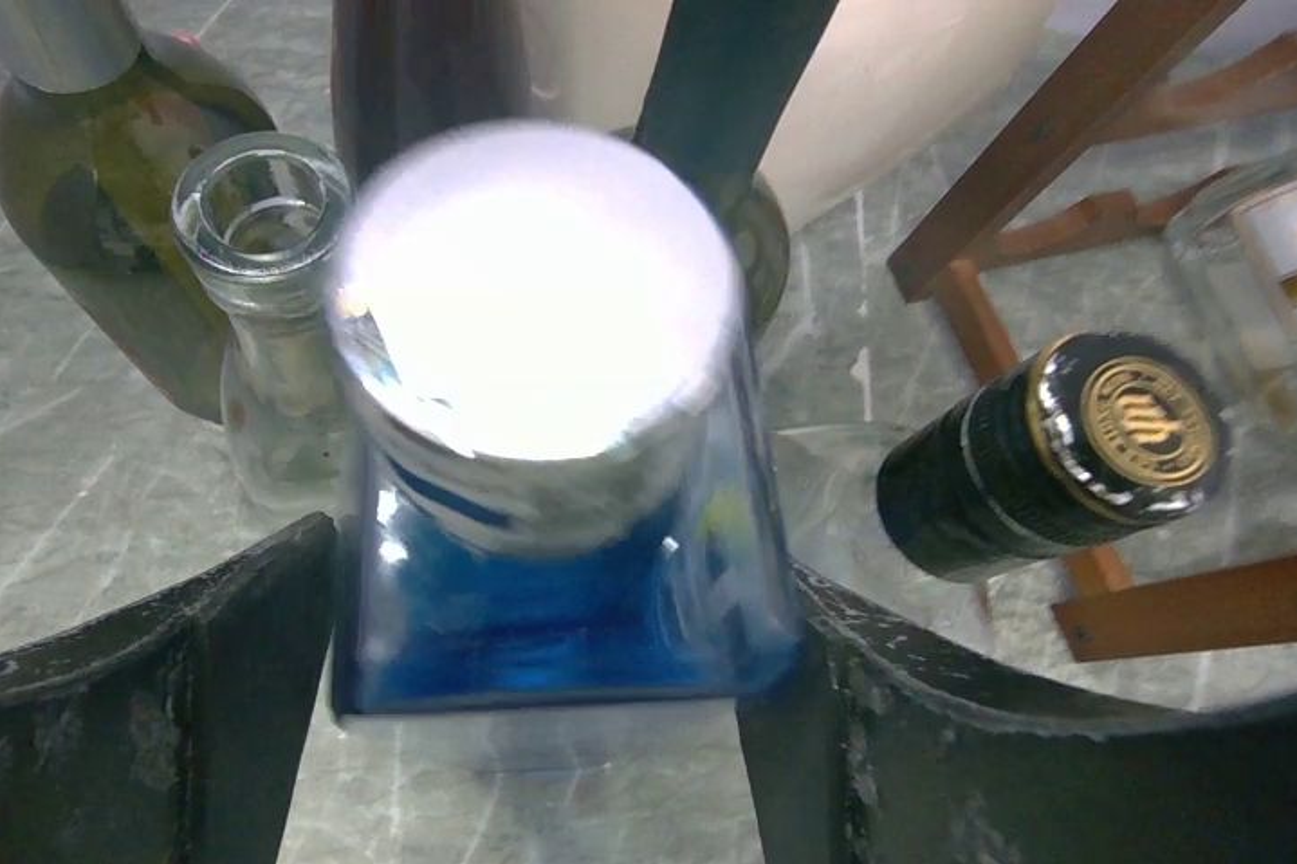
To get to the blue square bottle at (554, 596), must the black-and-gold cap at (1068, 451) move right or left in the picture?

Left

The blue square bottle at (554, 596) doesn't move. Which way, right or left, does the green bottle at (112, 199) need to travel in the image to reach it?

Right

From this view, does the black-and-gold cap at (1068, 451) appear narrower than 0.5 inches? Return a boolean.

False

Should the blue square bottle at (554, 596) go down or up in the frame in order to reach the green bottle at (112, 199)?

Up

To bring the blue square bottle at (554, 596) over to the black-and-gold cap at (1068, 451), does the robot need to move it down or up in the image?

Up

